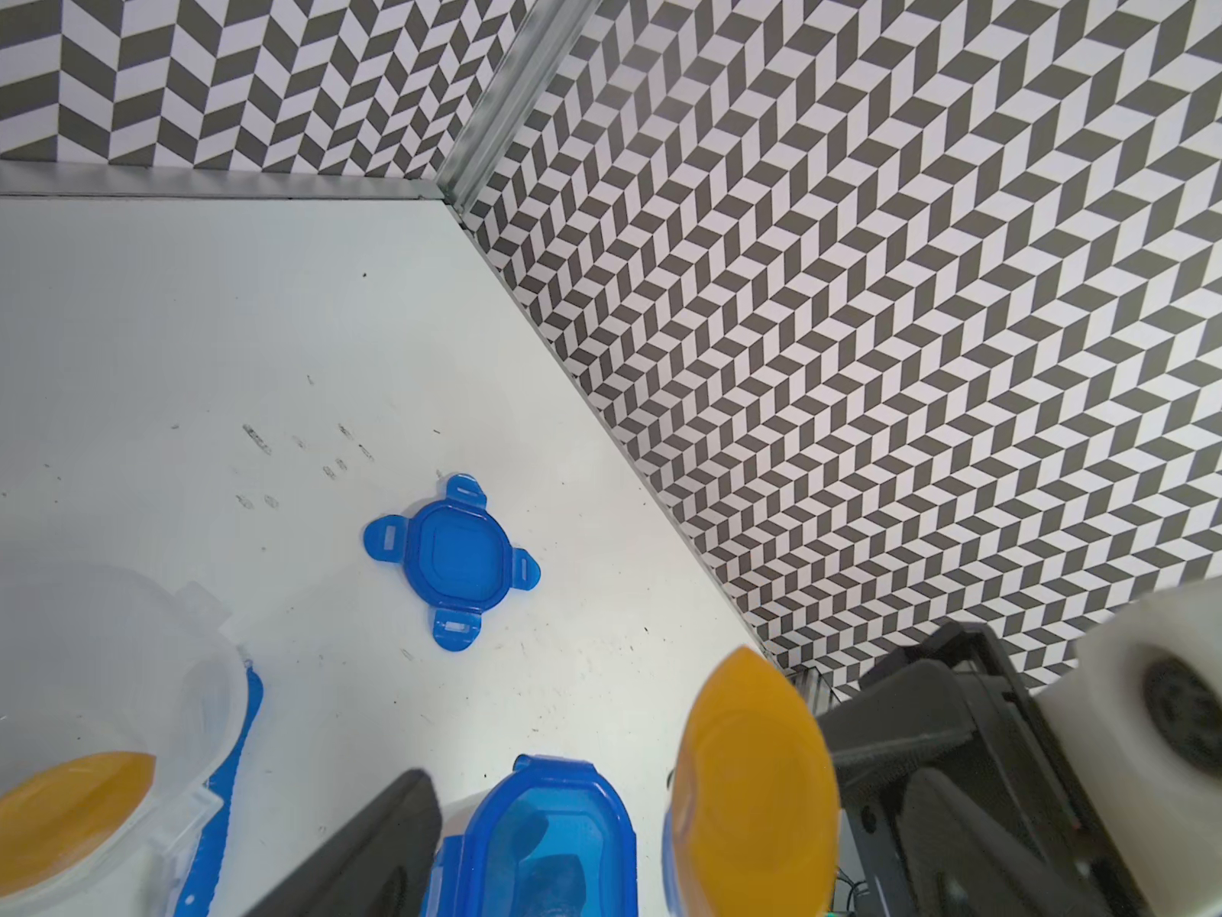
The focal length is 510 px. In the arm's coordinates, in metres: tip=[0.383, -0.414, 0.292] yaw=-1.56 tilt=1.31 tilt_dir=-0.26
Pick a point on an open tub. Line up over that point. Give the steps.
Open tub: pixel (52, 698)
Spot straight below the gripper: (248, 900)
Gap right in the picture ≈ -0.103 m
Gap up in the picture ≈ 0.062 m
Picture right, in the arm's axes = (cos(yaw), sin(yaw)) = (cos(-1.56), sin(-1.56)) = (0.011, -1.000)
Picture up, in the arm's axes = (-sin(yaw), cos(yaw)) = (1.000, 0.011)
Move = gap right × picture right + gap up × picture up = -0.103 × (0.011, -1.000) + 0.062 × (1.000, 0.011) = (0.061, 0.104) m
Goal = tip + move = (0.383, -0.414) + (0.061, 0.104) = (0.444, -0.310) m
Length of the move = √(0.061² + 0.104²) = 0.121 m
Lined up before the move (within 0.02 m)? 0.121 ≥ 0.02, so no
